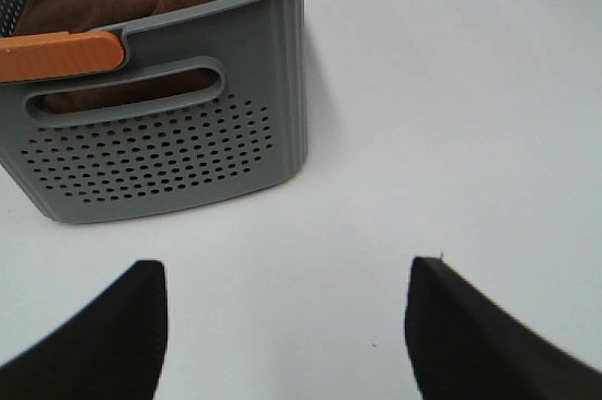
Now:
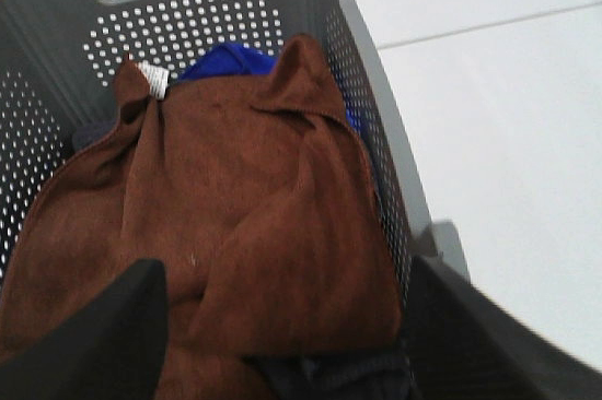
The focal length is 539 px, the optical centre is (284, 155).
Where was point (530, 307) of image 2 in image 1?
[400, 94]
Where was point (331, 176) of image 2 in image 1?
out of view
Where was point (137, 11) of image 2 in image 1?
out of view
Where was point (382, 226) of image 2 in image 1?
hidden
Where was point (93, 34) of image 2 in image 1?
out of view
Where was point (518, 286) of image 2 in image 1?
[393, 83]
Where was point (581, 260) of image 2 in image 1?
[439, 67]
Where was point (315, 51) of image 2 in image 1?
out of view
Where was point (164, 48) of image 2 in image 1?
out of view
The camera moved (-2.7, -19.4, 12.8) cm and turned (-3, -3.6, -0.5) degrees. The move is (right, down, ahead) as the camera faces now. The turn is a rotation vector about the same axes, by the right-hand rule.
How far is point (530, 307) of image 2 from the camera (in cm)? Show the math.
Match in image 1: (400, 94)
Lens distortion: small
Corrected for the turn = (400, 94) rotated by (3, 3.6, 0.5) degrees = (438, 65)
Parallax in y = 65 - 307 = -242 px
Pixels from centre = 65 - 155 = -90 px
Depth = (focal length · move down - pixels from centre · move ahead) / parallax = (539 · (-19.4) - (-90) · 12.8) / (-242) = (-10456.6 - (-1152)) / (-242) = -9304.6 / (-242) = 38.4 cm
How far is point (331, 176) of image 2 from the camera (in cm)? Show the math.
Match in image 1: out of view, so can't triangulate
Depth ≈ 33.0 cm
